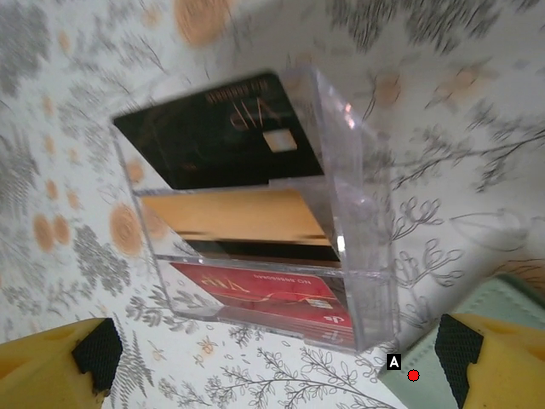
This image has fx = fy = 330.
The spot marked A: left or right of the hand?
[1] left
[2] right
2
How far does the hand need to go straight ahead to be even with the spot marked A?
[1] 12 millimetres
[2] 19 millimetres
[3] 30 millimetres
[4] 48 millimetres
3
